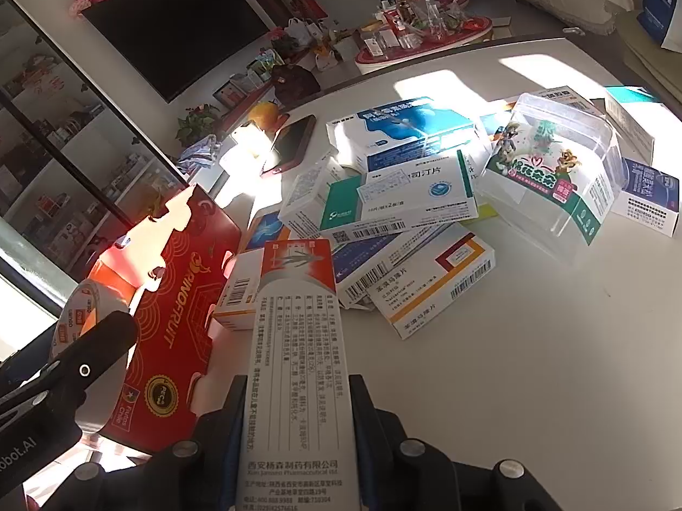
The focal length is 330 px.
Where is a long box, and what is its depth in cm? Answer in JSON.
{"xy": [298, 486], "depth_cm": 8.0}
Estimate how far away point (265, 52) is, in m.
2.64
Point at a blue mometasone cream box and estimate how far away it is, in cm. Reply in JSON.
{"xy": [403, 131], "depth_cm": 26.3}
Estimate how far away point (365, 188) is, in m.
0.23
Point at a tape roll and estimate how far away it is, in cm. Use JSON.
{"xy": [77, 310], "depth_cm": 17.7}
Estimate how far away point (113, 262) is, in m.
0.48
